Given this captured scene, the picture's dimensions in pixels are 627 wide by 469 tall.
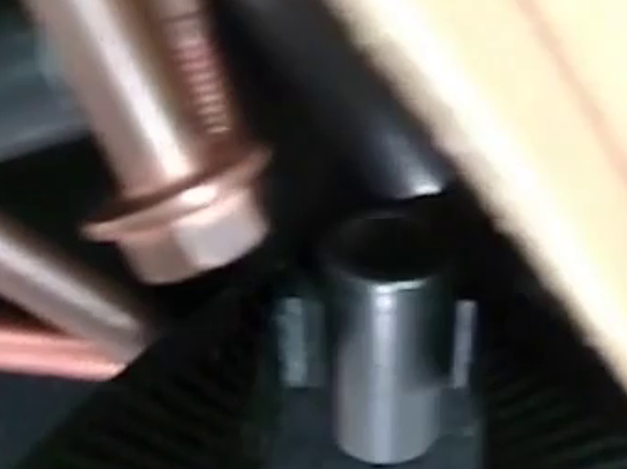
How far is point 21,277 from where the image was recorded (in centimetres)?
12.3

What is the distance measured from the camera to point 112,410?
0.096 metres

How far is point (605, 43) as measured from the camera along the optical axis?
0.346 ft

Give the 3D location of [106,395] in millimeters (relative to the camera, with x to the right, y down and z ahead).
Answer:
(-23, 18, 98)

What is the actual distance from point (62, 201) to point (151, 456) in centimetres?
4.7

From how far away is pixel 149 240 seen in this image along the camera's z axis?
98 millimetres

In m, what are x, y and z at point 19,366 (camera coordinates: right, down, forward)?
(-0.046, 0.020, 0.137)

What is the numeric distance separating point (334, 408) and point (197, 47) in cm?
5.9

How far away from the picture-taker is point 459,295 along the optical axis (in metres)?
0.118

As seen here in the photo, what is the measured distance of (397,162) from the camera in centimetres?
10.9

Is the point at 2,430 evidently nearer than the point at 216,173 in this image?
No

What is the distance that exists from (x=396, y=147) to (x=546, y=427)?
3.8cm

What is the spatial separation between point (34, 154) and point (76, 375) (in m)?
0.039

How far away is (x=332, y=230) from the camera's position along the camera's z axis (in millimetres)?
117

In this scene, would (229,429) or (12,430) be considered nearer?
(229,429)

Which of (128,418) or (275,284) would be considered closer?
(128,418)

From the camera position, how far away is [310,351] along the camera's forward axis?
122 mm

